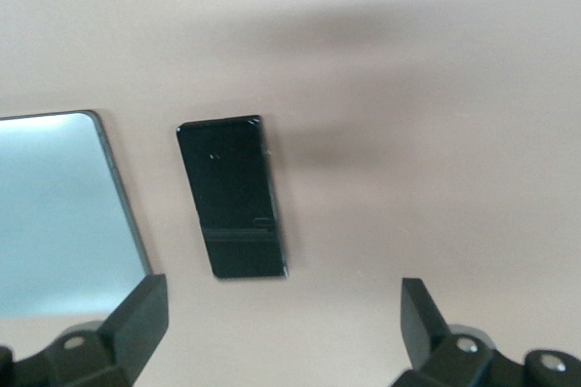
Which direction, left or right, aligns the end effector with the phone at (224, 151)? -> left
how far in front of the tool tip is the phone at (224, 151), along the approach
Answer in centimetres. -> 17.3 cm
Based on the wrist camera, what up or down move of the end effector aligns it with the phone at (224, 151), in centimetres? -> up by 3.2 cm
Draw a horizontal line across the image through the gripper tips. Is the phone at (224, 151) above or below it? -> above
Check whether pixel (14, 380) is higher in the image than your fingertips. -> no
